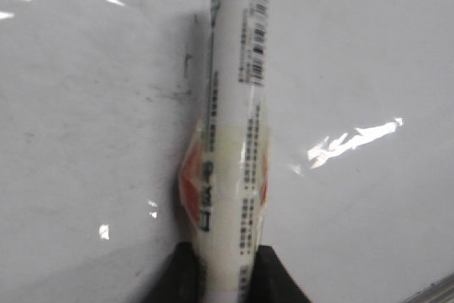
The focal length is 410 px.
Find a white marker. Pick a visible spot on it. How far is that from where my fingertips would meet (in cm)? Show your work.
Where the fingertips would meet: pixel (223, 275), depth ≈ 11.6 cm
White marker: pixel (223, 170), depth ≈ 9.5 cm
Forward = object depth − fingertip depth = 9.5 − 11.6 = -2.1 cm
Right of the fingertips ≈ 0.0 cm
Down from the fingertips ≈ -3.0 cm
Straight-line distance = √(forward² + right² + down²) = √((-2.1)² + 0.0² + (-3.0)²) = 3.7 cm
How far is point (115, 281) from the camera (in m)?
0.12
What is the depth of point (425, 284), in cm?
17.2
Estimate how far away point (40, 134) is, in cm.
11.5
